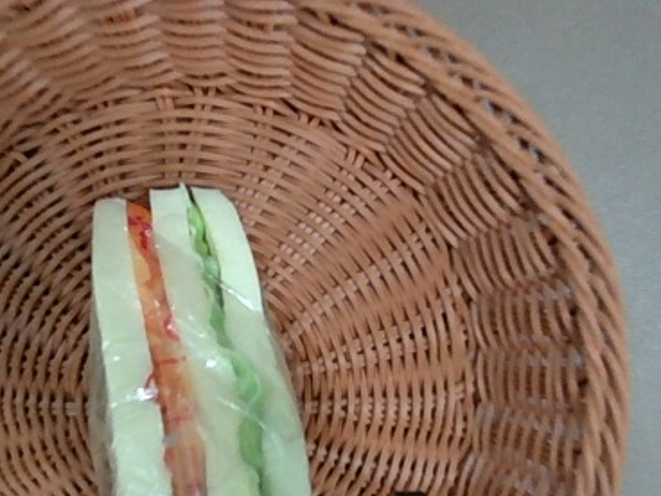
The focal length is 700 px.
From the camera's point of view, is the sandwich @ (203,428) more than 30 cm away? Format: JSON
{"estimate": false}
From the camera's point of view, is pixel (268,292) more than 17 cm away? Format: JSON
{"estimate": true}
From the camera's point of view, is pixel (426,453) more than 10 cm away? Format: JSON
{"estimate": true}
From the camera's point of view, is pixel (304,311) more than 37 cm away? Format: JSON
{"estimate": false}
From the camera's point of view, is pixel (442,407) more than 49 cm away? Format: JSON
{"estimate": false}
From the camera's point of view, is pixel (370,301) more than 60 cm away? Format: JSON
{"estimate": false}
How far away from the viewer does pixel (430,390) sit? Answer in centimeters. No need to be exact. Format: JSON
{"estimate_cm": 26}
